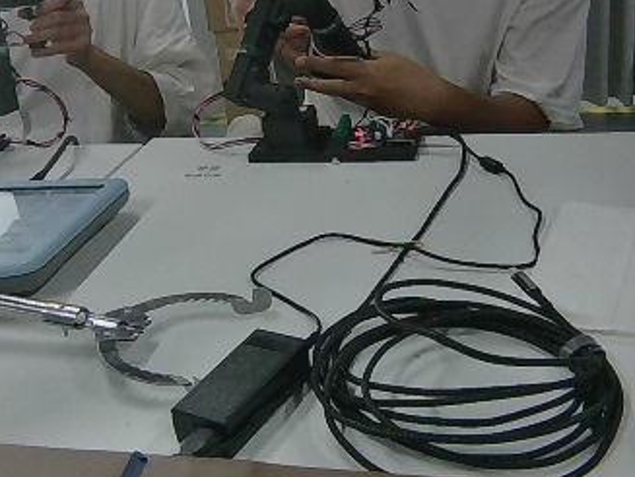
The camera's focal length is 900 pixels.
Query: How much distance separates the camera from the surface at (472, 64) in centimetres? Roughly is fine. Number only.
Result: 135
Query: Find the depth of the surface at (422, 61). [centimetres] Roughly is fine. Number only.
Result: 136
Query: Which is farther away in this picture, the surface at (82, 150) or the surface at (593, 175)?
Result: surface at (82, 150)
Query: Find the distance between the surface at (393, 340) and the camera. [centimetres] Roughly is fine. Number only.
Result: 65
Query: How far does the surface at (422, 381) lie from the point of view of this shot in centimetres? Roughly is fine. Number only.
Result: 63
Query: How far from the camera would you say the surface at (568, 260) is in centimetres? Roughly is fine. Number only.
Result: 77
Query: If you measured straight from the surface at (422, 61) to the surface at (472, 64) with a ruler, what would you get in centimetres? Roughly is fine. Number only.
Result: 8
